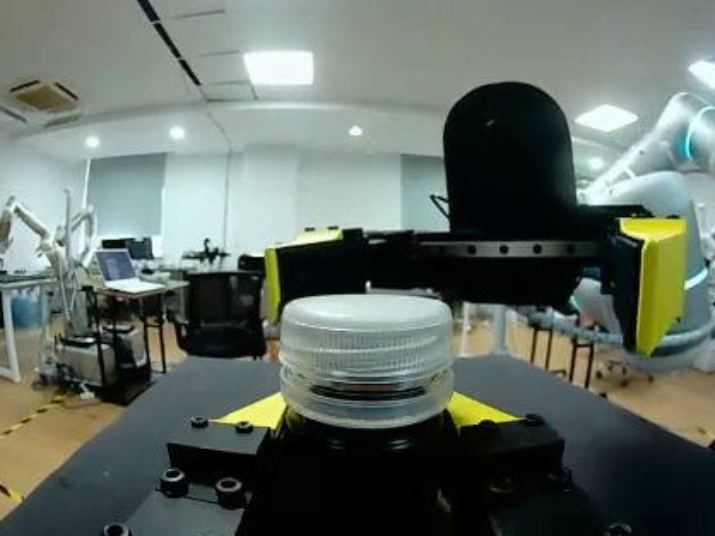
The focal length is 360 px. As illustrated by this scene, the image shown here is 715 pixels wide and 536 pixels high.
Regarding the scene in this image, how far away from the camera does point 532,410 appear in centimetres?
44.3

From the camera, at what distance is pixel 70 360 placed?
67.42 inches

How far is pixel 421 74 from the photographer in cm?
254.6

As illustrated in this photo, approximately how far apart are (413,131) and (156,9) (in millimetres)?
2706

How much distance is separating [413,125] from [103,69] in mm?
2892

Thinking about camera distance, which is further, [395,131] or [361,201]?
[361,201]

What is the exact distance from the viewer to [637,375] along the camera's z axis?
2478 millimetres

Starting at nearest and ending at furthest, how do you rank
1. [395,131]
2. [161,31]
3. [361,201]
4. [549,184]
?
[549,184] < [161,31] < [395,131] < [361,201]

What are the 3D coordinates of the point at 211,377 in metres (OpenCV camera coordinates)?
(-0.246, 0.188, 0.560)

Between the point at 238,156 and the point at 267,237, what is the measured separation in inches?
40.59

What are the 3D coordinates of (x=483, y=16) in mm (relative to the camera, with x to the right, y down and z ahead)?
(776, -1523, 1727)

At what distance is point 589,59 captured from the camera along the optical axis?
196.3cm

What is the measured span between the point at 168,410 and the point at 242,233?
3.602 metres

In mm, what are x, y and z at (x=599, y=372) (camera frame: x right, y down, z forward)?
(2257, 1011, 2753)

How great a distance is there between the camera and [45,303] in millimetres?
2726

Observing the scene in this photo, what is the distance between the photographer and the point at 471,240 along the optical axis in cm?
17.1

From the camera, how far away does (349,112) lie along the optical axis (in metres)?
3.080

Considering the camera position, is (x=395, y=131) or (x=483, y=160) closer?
(x=483, y=160)

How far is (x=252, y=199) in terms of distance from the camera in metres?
3.846

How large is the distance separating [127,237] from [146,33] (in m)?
2.710

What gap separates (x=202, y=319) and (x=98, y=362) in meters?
0.762

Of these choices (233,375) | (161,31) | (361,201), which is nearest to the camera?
(233,375)

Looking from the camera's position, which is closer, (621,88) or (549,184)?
(549,184)
